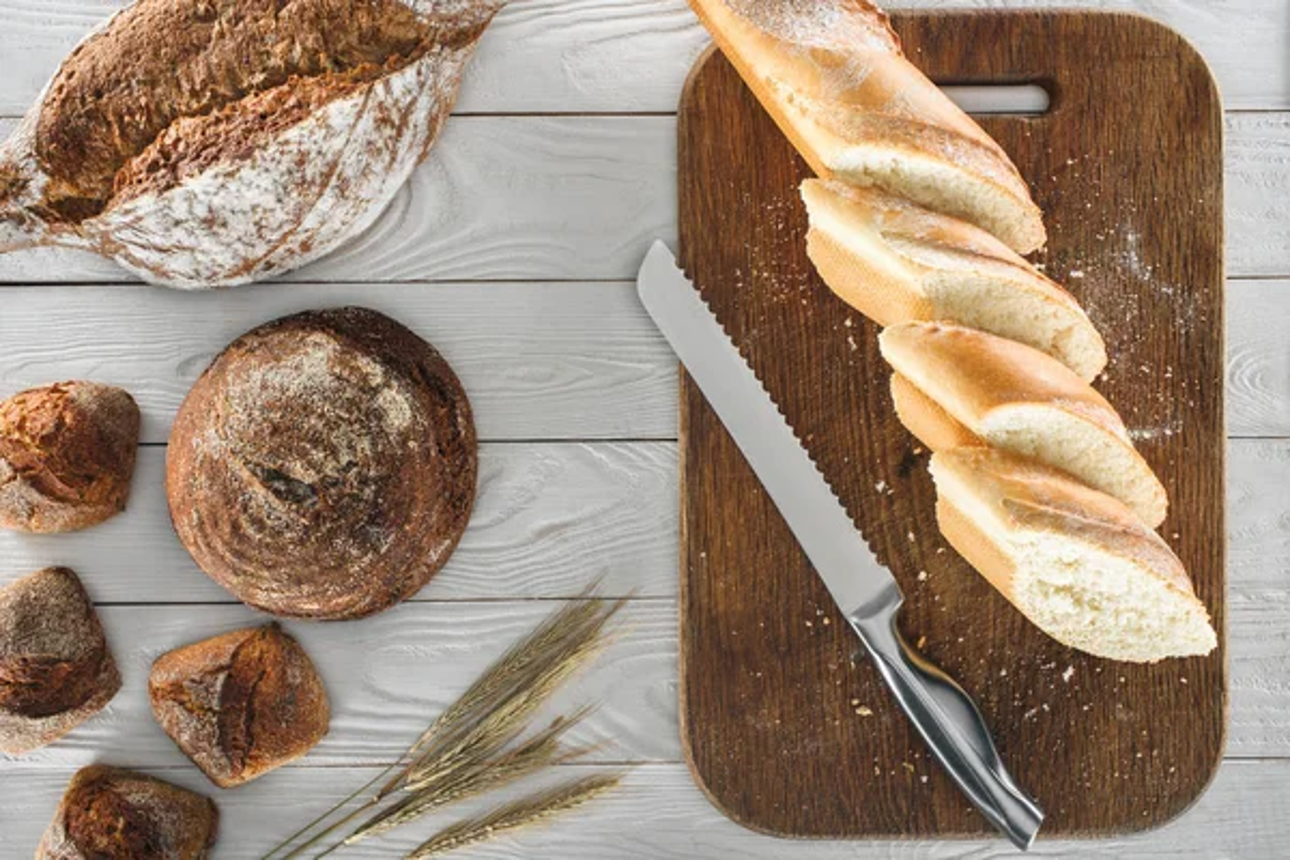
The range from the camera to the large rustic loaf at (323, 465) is 74.0 centimeters.
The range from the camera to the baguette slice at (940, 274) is 72.3 centimeters.
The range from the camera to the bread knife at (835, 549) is 79.3 centimeters.
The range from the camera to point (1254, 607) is 82.6 centimeters.
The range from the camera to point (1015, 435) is 73.3 centimeters.
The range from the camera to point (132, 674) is 82.0 centimeters.
